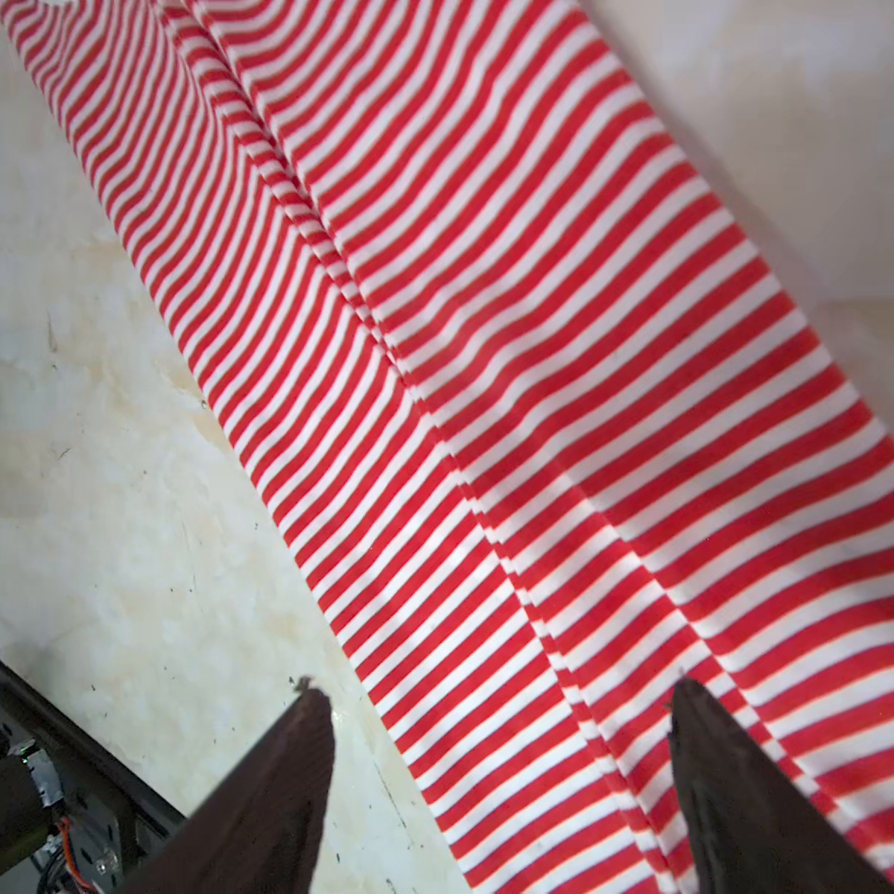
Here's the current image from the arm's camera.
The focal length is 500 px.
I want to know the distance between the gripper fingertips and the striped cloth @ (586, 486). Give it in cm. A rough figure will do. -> 7 centimeters
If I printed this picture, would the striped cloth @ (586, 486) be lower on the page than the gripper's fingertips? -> no
